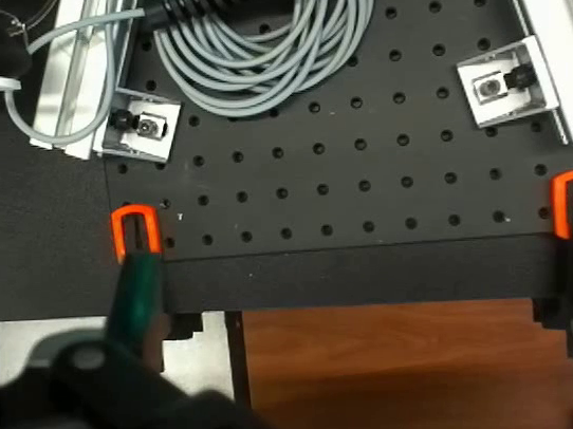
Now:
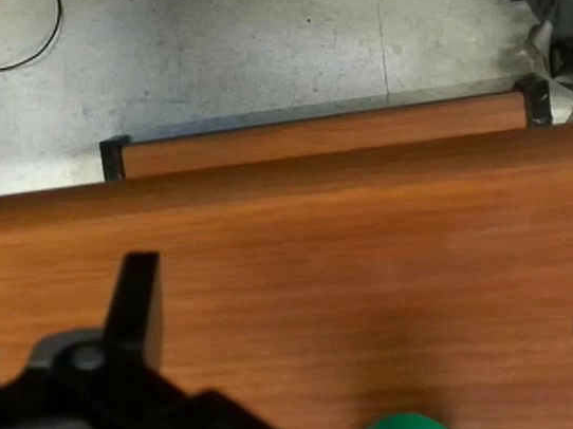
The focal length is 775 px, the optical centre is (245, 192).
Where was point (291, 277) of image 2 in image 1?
out of view
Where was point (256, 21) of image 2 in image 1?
hidden
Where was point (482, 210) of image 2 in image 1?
out of view
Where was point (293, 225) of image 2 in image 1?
out of view
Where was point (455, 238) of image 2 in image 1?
out of view
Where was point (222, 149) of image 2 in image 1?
hidden
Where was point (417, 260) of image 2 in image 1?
out of view
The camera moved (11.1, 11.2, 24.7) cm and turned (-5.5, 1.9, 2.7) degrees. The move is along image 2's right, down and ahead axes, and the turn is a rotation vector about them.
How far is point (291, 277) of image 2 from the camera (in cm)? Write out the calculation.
Match in image 1: out of view, so can't triangulate
Estimated depth ~ 22.3 cm
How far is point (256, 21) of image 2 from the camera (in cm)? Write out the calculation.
Match in image 1: hidden, so can't triangulate
Estimated depth ~ 95.4 cm
